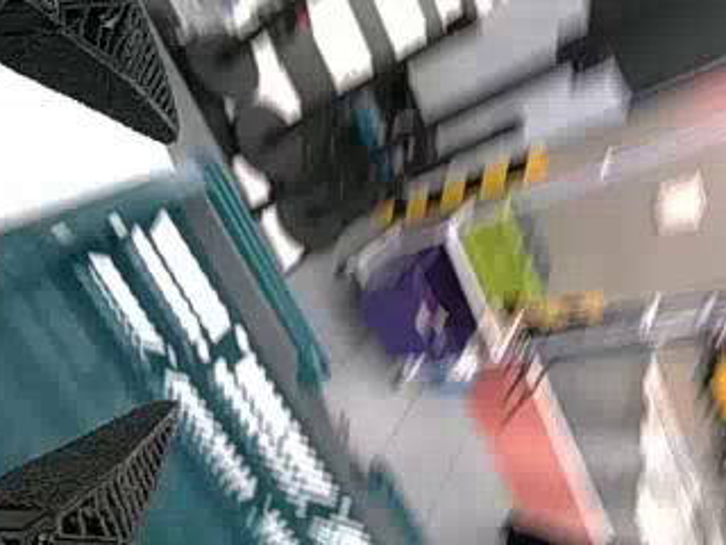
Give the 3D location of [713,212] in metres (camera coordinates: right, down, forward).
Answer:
(1.219, -0.209, 1.658)

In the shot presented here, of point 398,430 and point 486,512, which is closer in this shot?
point 398,430

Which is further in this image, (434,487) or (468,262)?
(434,487)

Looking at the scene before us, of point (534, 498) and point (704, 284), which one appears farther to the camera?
point (534, 498)

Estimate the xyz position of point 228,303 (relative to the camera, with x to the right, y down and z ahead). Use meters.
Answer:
(-0.096, 0.022, 0.352)

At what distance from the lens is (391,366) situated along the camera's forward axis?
2228 millimetres

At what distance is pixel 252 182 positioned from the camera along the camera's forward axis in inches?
72.38

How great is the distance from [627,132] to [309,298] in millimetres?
1314

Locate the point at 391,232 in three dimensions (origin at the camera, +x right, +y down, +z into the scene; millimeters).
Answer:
(134, -185, 2289)

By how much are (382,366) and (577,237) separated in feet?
3.228

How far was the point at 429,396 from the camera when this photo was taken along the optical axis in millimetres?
2398

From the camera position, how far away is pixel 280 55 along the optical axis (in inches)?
82.96

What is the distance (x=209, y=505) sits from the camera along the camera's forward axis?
52.0cm

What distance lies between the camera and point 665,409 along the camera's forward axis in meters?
2.754

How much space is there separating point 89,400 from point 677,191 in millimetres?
1881

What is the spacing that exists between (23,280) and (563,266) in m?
1.956

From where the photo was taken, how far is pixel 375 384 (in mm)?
2123

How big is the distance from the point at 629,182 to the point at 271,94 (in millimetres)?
1424

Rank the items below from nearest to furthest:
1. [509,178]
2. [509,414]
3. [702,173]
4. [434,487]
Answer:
[702,173], [509,178], [434,487], [509,414]

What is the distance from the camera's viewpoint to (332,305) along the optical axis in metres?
2.043

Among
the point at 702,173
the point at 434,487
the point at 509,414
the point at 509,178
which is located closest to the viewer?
the point at 702,173

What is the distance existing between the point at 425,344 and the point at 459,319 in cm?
19.0

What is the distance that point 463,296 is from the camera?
78.03 inches
